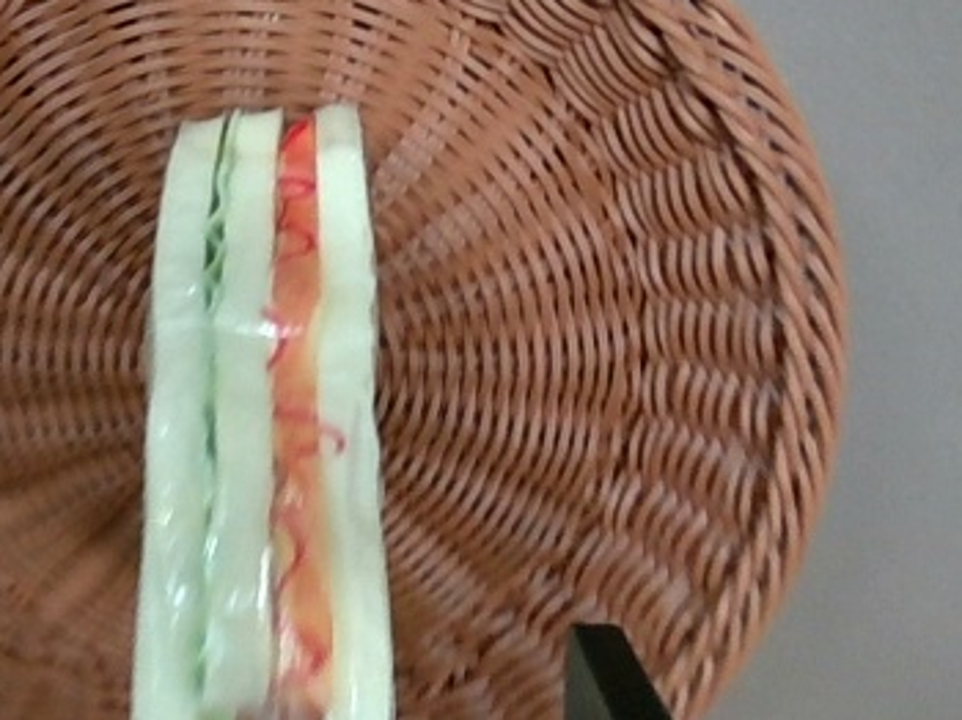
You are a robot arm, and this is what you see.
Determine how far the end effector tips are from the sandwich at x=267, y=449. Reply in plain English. That's about 0.063 meters.
